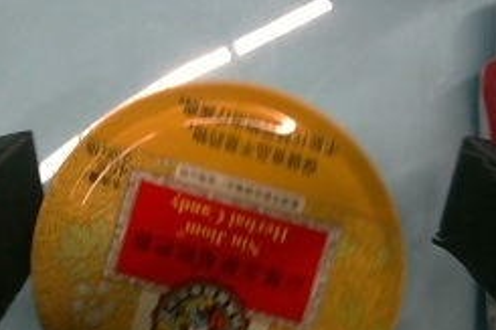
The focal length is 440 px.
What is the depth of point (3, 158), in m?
0.074
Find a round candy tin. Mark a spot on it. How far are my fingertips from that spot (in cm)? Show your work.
Where the fingertips would meet: pixel (234, 175), depth ≈ 10.8 cm
Round candy tin: pixel (219, 243), depth ≈ 7.9 cm
Ahead = object depth − fingertip depth = 7.9 − 10.8 = -2.9 cm
Right of the fingertips ≈ -0.4 cm
Down from the fingertips ≈ 1.3 cm
Straight-line distance = √(ahead² + right² + down²) = √((-2.9)² + (-0.4)² + 1.3²) = 3.2 cm
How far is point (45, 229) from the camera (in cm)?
7.3
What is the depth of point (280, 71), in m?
0.105
